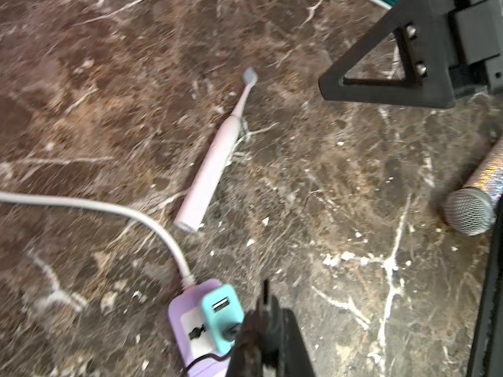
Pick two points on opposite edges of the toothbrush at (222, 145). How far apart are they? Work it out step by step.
Real span ≈ 21.0 cm
Edges: (183, 230), (256, 73)
Span in pixels = √((256 - 183)² + (230 - 73)²) = 173 px
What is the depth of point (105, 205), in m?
0.31
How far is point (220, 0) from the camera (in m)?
0.49
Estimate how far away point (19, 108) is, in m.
0.34
